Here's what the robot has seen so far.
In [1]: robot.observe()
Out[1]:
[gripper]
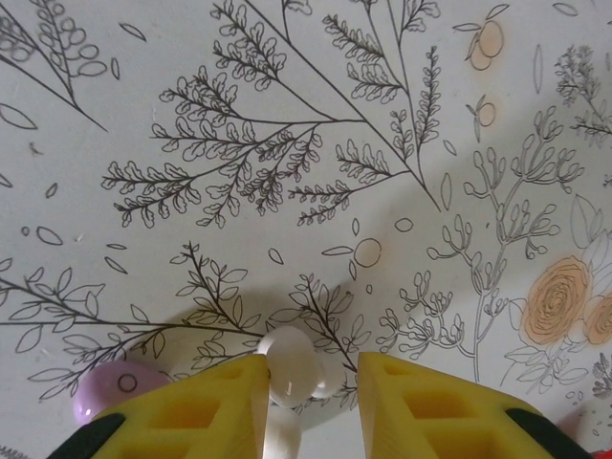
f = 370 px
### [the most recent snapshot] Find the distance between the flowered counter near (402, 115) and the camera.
Depth: 10.0 cm.

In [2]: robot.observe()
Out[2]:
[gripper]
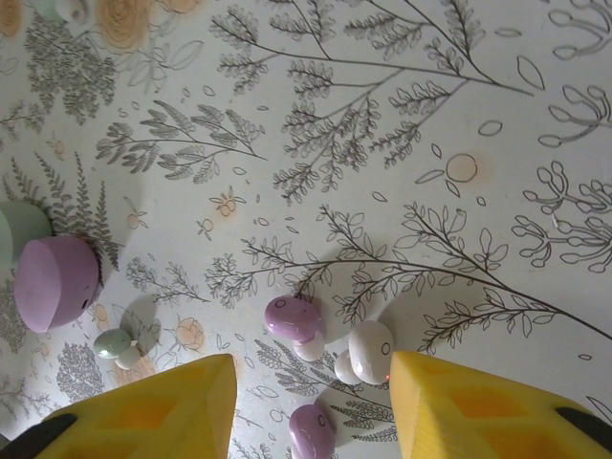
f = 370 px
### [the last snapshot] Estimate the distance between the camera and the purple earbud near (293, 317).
The depth is 13.8 cm.

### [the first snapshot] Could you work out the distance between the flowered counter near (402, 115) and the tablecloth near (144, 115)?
About 6.4 cm apart.

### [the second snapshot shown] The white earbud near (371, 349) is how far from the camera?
It's 12.6 cm away.

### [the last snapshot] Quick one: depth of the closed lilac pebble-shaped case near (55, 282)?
Somewhere near 19.2 cm.

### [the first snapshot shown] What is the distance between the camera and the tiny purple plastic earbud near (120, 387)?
Estimated at 8.7 cm.

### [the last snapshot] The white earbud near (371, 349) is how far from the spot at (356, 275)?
approx 2.6 cm

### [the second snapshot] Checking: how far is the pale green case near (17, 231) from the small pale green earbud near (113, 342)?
About 8.7 cm apart.

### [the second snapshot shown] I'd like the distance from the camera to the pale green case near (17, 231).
Close to 21.2 cm.

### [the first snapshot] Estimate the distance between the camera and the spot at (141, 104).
Its depth is about 7.7 cm.

